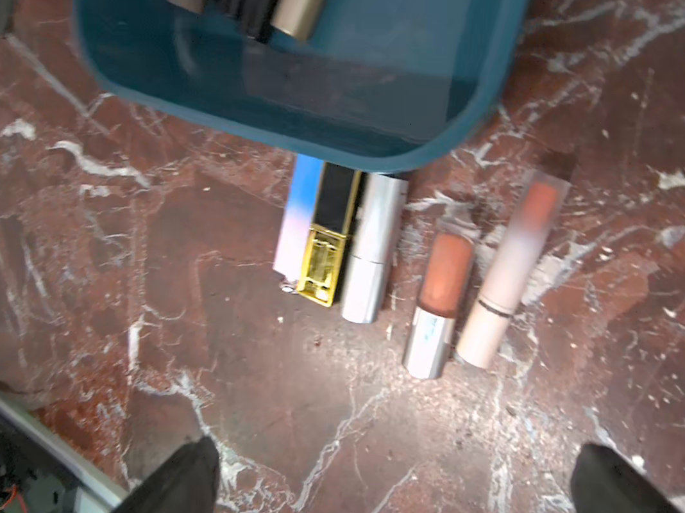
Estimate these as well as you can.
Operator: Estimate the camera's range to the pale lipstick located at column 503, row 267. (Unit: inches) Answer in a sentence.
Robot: The camera sees the pale lipstick located at column 503, row 267 at a depth of 7.7 inches.
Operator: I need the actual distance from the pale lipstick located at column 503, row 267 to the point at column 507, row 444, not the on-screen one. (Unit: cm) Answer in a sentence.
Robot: A string stretched from the pale lipstick located at column 503, row 267 to the point at column 507, row 444 would measure 9.0 centimetres.
